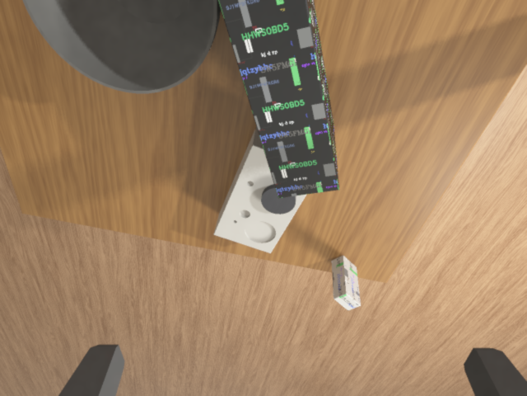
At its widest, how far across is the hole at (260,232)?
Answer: 40 mm
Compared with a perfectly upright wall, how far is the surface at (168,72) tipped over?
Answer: 13 degrees
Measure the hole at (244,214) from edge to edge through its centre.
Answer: 13 mm
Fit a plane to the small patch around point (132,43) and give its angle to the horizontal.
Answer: 50 degrees
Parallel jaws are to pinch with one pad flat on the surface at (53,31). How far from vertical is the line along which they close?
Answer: 87 degrees
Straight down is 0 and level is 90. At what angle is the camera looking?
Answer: 41 degrees
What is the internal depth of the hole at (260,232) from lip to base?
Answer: 3 mm
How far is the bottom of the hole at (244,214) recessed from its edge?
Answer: 4 mm
